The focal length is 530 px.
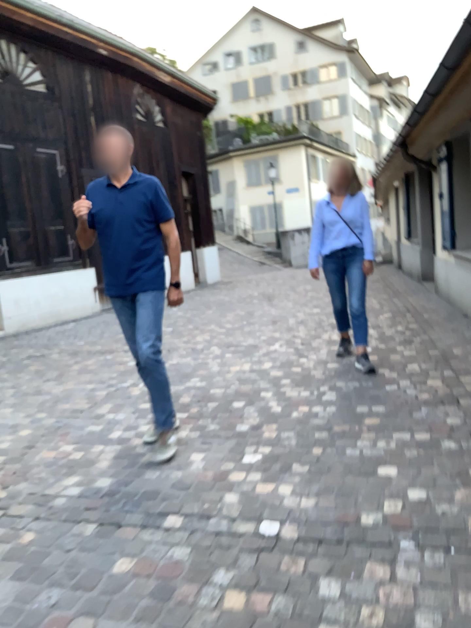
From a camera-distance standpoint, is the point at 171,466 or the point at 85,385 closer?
the point at 171,466

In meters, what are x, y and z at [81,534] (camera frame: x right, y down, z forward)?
(-0.66, 0.98, 2.26)

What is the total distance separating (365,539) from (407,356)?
2582mm

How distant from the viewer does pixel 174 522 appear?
7.46 feet

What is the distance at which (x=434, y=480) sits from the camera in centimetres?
237

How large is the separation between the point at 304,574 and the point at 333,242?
112 inches

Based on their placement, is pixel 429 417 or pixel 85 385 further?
pixel 85 385

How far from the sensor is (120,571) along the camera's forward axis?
2.01 metres

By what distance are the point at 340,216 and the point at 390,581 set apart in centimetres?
295

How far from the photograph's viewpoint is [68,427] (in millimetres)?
3588

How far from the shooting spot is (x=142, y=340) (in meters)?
3.12

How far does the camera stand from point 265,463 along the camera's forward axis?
107 inches

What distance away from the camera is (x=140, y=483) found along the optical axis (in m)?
2.66

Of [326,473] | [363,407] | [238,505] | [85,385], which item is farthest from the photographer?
[85,385]

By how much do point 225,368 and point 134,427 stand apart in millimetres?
1362

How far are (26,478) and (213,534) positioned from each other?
1252mm

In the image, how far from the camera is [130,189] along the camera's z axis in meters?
3.00

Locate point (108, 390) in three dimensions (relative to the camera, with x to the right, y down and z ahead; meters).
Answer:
(-1.04, 0.68, 4.36)

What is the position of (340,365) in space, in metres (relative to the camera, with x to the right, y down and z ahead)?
(0.88, 0.48, 4.34)

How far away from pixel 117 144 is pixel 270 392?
79.2 inches

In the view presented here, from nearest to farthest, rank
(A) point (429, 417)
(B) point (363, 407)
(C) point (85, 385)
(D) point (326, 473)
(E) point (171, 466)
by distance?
(D) point (326, 473)
(E) point (171, 466)
(A) point (429, 417)
(B) point (363, 407)
(C) point (85, 385)

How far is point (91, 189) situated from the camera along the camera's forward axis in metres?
3.07
